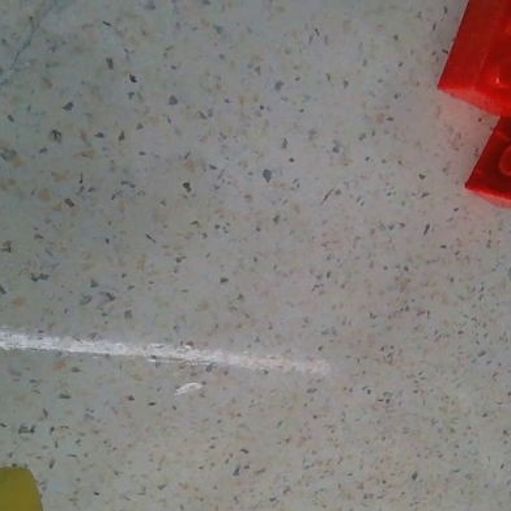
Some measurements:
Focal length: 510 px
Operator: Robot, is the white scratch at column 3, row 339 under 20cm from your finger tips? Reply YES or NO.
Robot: YES
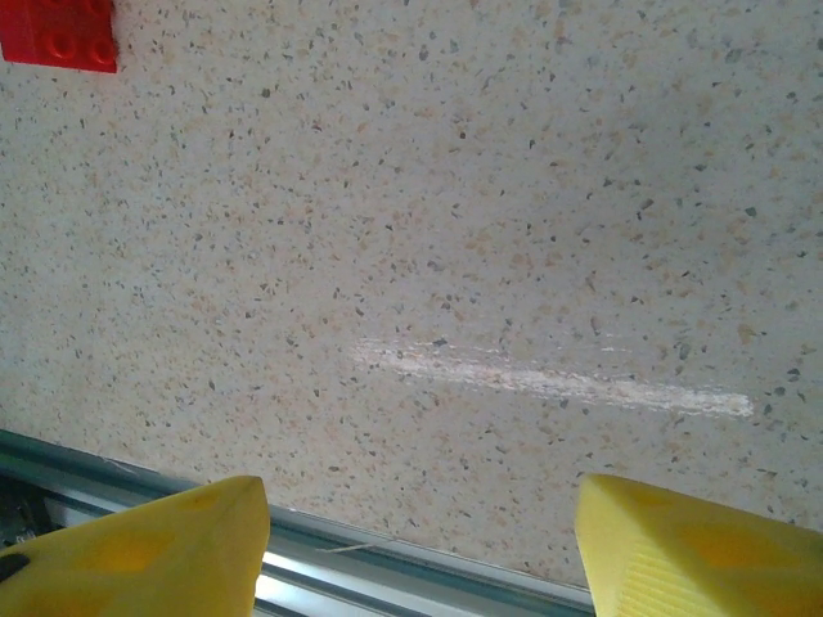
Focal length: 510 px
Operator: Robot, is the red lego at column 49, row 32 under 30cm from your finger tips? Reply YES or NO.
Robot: YES
